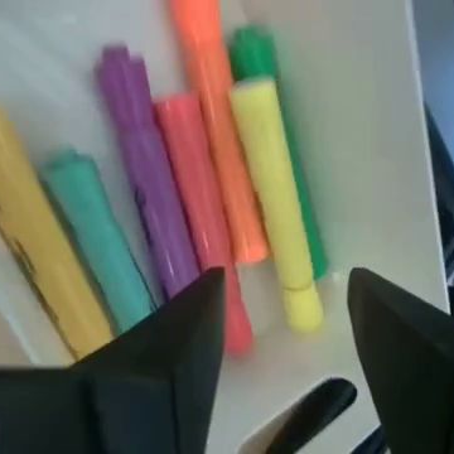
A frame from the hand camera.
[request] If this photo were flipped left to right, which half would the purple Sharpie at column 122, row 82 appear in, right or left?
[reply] Right.
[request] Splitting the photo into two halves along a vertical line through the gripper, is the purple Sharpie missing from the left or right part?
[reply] Right.
